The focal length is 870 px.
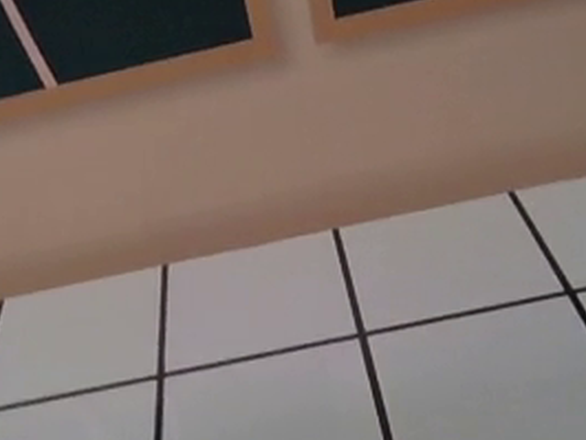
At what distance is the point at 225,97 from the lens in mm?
472

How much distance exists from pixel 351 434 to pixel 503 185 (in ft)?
0.685

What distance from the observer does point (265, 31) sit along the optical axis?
17.99 inches

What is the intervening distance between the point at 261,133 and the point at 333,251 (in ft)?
0.250

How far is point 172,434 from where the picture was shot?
382mm

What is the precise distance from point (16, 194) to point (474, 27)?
10.36 inches

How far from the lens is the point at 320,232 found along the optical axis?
515mm

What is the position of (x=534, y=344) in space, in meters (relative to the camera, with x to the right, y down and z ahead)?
(0.108, 0.056, 0.392)

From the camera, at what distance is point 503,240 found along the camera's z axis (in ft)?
1.509

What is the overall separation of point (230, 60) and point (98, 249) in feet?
0.450

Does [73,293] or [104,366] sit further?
[73,293]

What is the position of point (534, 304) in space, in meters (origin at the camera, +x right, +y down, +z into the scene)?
(0.113, 0.040, 0.414)

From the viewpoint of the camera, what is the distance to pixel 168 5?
445 mm

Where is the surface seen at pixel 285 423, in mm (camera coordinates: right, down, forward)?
(-3, 90, 377)

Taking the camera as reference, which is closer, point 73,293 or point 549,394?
point 549,394

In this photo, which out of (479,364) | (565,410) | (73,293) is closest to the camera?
(565,410)

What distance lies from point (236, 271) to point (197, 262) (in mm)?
29

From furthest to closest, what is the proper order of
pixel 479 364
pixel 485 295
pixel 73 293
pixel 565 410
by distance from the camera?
pixel 73 293
pixel 485 295
pixel 479 364
pixel 565 410

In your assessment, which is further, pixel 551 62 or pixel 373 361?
pixel 551 62

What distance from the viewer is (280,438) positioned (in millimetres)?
370

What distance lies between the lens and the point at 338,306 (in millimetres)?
439

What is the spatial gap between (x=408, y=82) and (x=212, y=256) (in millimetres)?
144

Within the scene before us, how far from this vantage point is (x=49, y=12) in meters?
0.440
